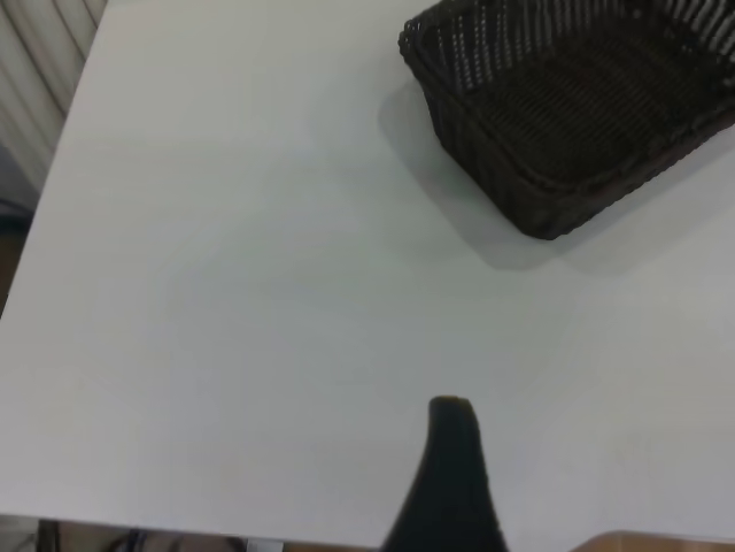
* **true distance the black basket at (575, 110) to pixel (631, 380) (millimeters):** 228
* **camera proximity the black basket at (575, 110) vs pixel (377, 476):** pixel (377, 476)
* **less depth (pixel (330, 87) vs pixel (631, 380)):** pixel (631, 380)
